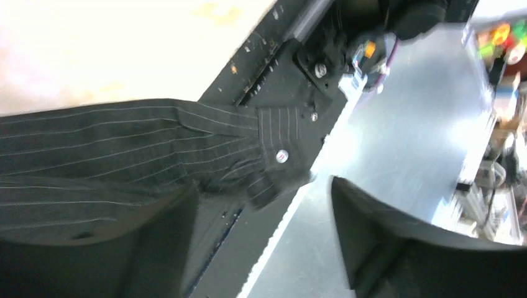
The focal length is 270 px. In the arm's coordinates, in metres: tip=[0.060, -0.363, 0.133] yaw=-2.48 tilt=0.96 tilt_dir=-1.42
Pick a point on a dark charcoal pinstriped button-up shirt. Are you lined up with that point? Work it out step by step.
Dark charcoal pinstriped button-up shirt: at (96, 159)
Spot straight below the gripper: (194, 162)
Error right in the picture ≈ -0.076 m
Error up in the picture ≈ 0.008 m
Picture right, in the arm's axes = (cos(yaw), sin(yaw)) = (cos(-2.48), sin(-2.48)) = (-0.789, -0.614)
Picture up, in the arm's axes = (-sin(yaw), cos(yaw)) = (0.614, -0.789)
Move = error right × picture right + error up × picture up = -0.076 × (-0.789, -0.614) + 0.008 × (0.614, -0.789) = (0.065, 0.040) m
New position = tip + move = (0.060, -0.363) + (0.065, 0.040) = (0.125, -0.323) m
Length of the move = √(0.065² + 0.040²) = 0.076 m
Lined up (within 0.02 m)? 0.076 ≥ 0.02, so no
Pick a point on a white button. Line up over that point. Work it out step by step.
White button: at (282, 155)
Spot straight below the gripper: (194, 162)
Error right in the picture ≈ 0.098 m
Error up in the picture ≈ 0.002 m
Picture right, in the arm's axes = (cos(yaw), sin(yaw)) = (cos(-2.48), sin(-2.48)) = (-0.789, -0.614)
Picture up, in the arm's axes = (-sin(yaw), cos(yaw)) = (0.614, -0.789)
Move = error right × picture right + error up × picture up = 0.098 × (-0.789, -0.614) + 0.002 × (0.614, -0.789) = (-0.076, -0.062) m
New position = tip + move = (0.060, -0.363) + (-0.076, -0.062) = (-0.016, -0.425) m
Length of the move = √((-0.076)² + (-0.062)²) = 0.098 m
Lined up already (within 0.02 m)? 0.098 ≥ 0.02, so no
